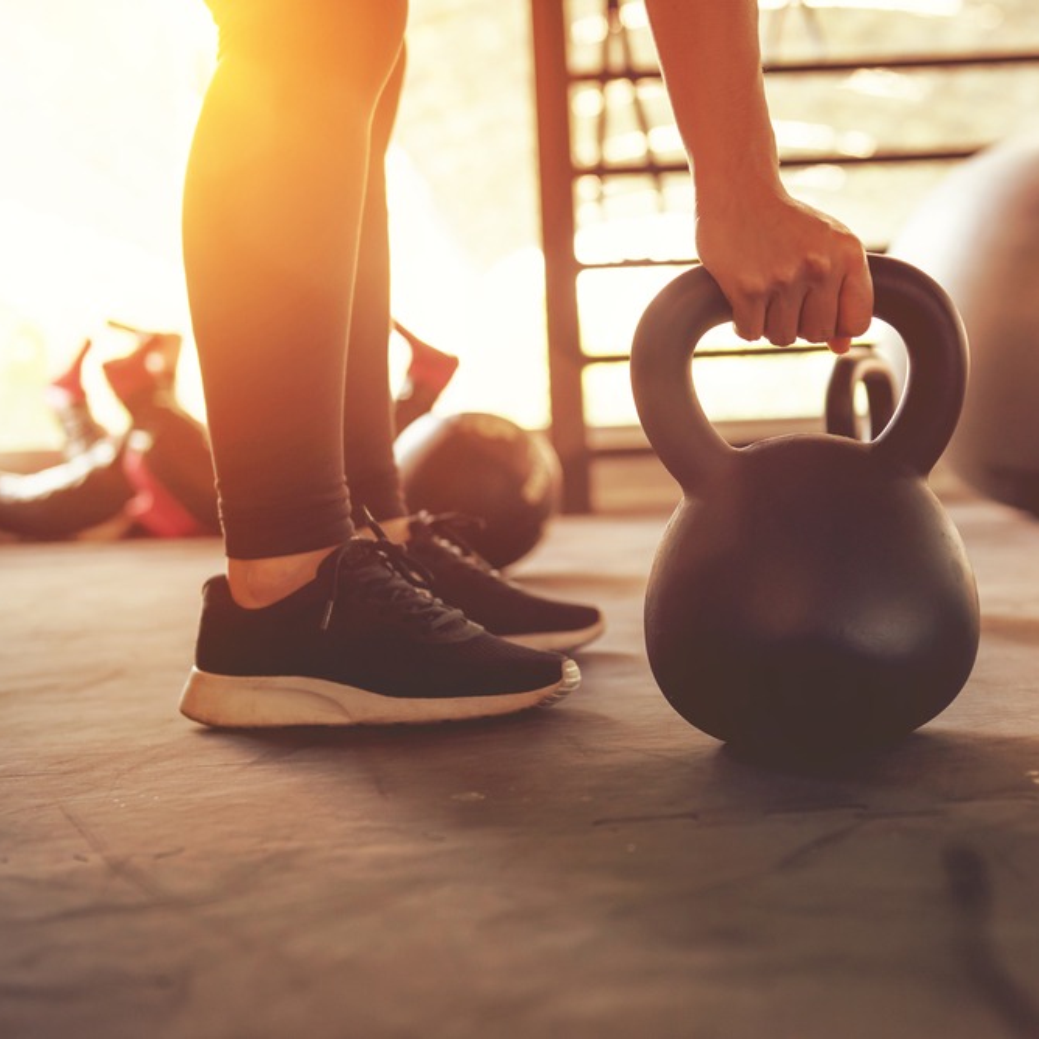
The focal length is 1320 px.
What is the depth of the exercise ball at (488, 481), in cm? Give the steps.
Opposite edges: (400, 484), (561, 484)
Physical size across the line of sight ≈ 28.9 cm
Size in the image = 561 − 400 = 161 px
Depth = focal length × physical size ÷ size in the image = 1320 × 28.9 ÷ 161 = 236.9 cm
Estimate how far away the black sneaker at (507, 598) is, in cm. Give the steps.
Opposite edges: (408, 520), (600, 636)
Physical size across the line of sight ≈ 26.6 cm
Size in the image = √((600 − 408)² + (636 − 520)²) = 224 px
Depth = focal length × physical size ÷ size in the image = 1320 × 26.6 ÷ 224 = 156.8 cm
